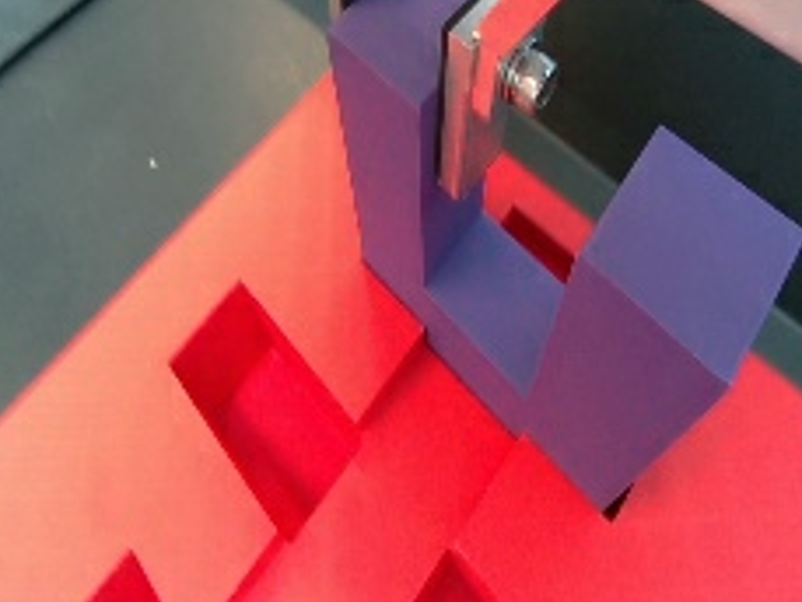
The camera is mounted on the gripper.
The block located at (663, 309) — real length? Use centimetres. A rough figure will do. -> 8
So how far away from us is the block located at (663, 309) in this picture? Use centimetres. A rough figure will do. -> 10
